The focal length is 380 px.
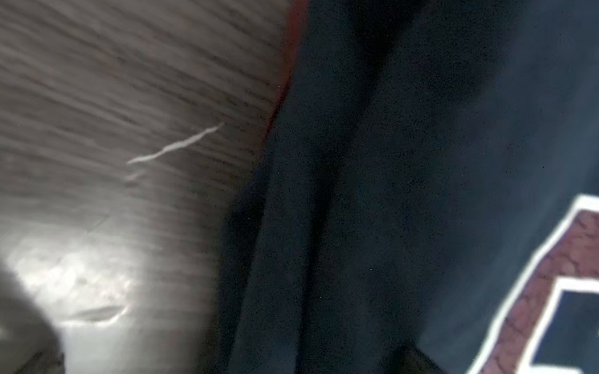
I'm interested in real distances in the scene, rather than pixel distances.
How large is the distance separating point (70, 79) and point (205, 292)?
70mm

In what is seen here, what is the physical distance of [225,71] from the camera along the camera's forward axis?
0.090 m

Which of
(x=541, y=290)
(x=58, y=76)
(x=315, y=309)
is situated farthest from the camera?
(x=541, y=290)

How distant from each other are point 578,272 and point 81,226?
135mm

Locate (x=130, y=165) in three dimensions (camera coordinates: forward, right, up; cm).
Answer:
(8.4, -4.0, 0.5)

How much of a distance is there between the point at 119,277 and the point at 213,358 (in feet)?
0.159

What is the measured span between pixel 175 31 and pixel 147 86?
1.3 centimetres

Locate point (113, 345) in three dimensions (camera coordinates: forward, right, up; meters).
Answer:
(0.101, -0.052, -0.041)

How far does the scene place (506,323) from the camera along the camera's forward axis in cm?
12.4

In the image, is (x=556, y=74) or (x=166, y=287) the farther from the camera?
(x=166, y=287)

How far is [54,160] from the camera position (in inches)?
2.85

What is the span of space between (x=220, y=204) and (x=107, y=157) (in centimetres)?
3.4

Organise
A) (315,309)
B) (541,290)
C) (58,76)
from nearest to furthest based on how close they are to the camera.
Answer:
(58,76), (315,309), (541,290)

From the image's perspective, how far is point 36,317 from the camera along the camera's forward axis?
0.273ft

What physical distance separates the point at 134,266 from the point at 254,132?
1.81 inches

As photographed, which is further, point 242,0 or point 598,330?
point 598,330

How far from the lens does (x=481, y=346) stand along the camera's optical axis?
0.394 ft

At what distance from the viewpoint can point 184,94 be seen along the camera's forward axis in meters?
0.085

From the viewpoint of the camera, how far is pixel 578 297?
13.2 centimetres

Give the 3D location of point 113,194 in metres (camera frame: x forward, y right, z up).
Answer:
(0.084, -0.044, -0.002)

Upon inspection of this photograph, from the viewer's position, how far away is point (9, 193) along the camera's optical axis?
0.069 metres

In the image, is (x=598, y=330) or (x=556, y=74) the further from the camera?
(x=598, y=330)

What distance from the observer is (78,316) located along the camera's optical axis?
90mm
